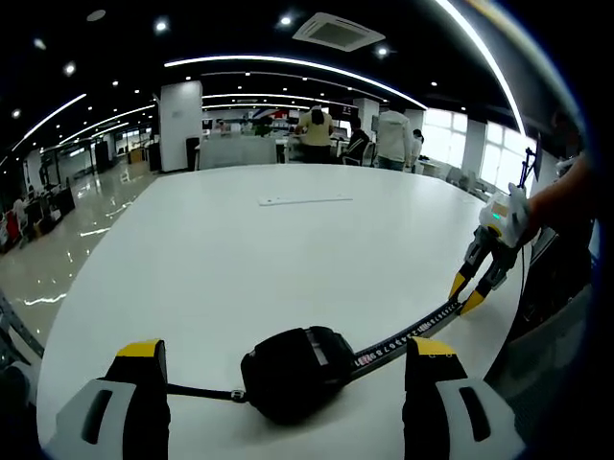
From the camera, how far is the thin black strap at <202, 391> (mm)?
Looks like 143 mm.

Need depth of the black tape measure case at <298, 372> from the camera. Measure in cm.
The black tape measure case at <298, 372> sits about 10.8 cm away.

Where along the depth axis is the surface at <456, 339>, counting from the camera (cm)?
The surface at <456, 339> sits about 19.2 cm away.

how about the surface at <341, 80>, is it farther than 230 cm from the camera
yes

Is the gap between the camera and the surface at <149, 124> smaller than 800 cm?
yes

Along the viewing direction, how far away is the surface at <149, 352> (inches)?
The depth is 2.6 in.

